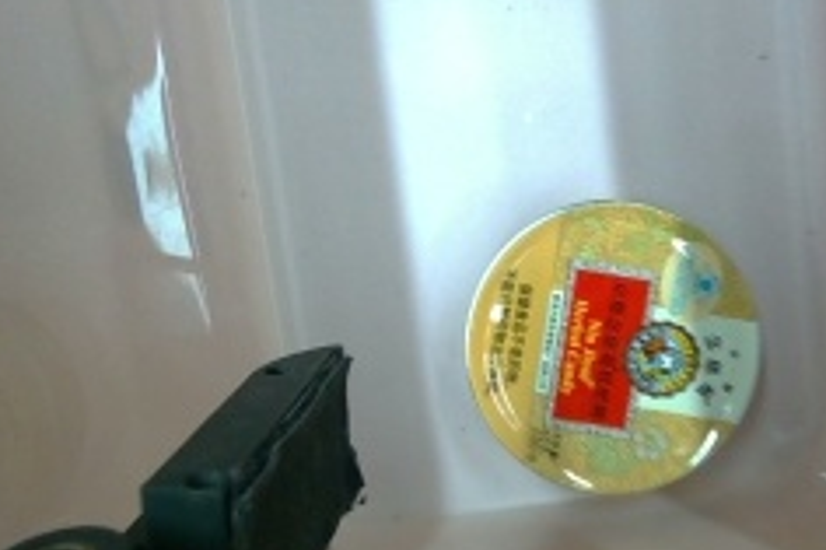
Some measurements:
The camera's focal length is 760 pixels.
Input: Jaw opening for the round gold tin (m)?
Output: approx. 0.068m
